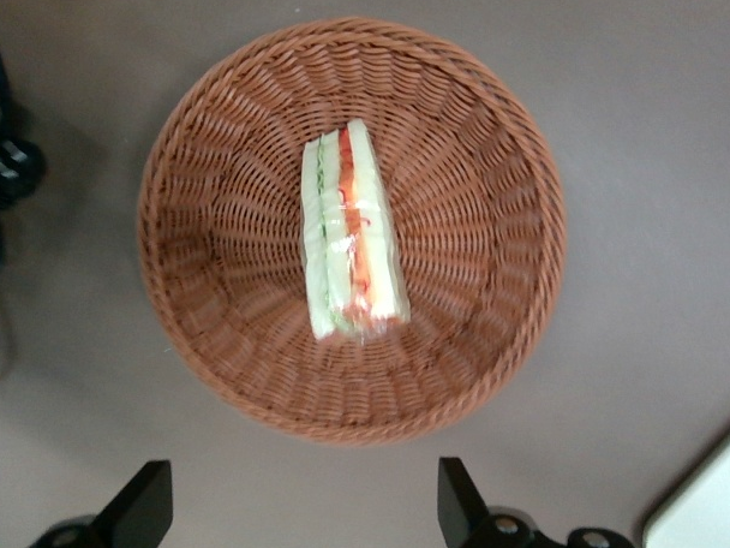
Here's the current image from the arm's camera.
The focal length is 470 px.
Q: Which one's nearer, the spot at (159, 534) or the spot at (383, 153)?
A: the spot at (159, 534)
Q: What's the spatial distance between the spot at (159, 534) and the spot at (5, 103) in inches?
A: 14.7 inches
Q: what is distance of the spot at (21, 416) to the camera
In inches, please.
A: 16.8 inches
